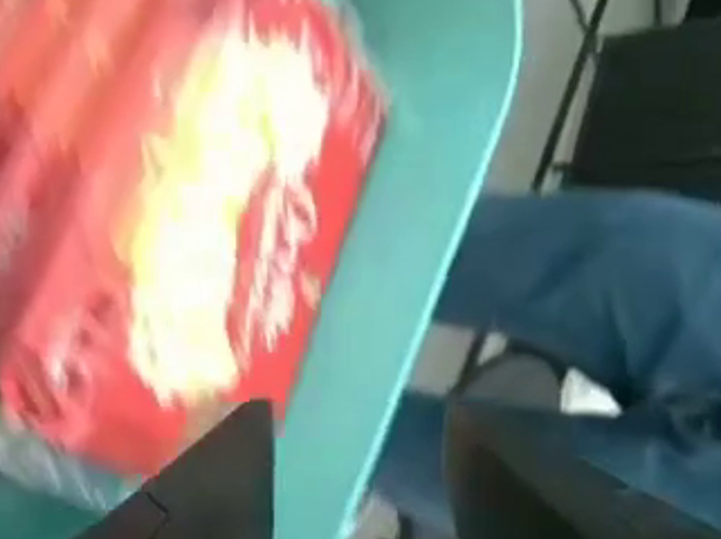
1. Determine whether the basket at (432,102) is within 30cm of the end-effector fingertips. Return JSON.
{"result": true}
